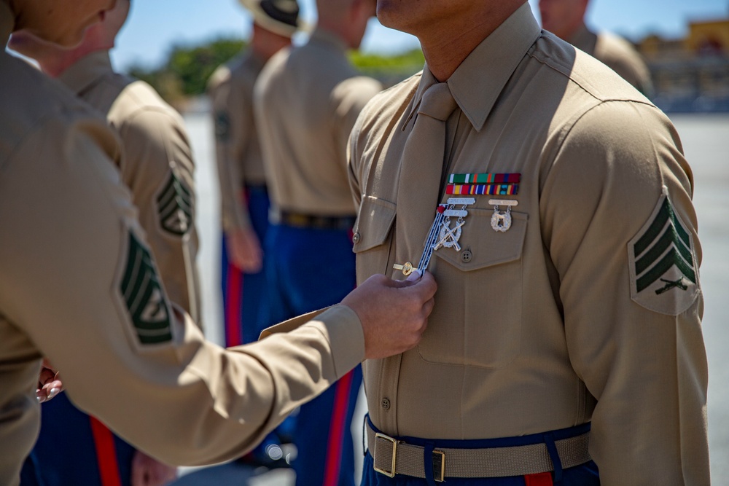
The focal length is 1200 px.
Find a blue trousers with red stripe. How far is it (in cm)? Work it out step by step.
Position in the image: (243, 282)
Opposite edges: (237, 345), (257, 186)
Apparent span = sqrt((257 - 237)**2 + (345 - 186)**2) = 160 px
Actual span ~ 42.6 cm
Depth = focal length * actual span / apparent span = 1200 * 42.6 / 160 = 319.5 cm
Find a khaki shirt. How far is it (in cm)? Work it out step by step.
Position in the image: (150, 169)
Opposite edges: (104, 51), (198, 322)
Apparent span = sqrt((198 - 104)**2 + (322 - 51)**2) = 287 px
Actual span ~ 44.4 cm
Depth = focal length * actual span / apparent span = 1200 * 44.4 / 287 = 185.6 cm
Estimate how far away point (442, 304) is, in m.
1.37
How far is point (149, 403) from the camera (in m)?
1.18
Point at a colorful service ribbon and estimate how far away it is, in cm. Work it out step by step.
Position in the image: (484, 184)
Opposite edges: (446, 186), (518, 183)
Apparent span = sqrt((518 - 446)**2 + (186 - 183)**2) = 72 px
Actual span ~ 8.1 cm
Depth = focal length * actual span / apparent span = 1200 * 8.1 / 72 = 135.0 cm
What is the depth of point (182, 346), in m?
1.21
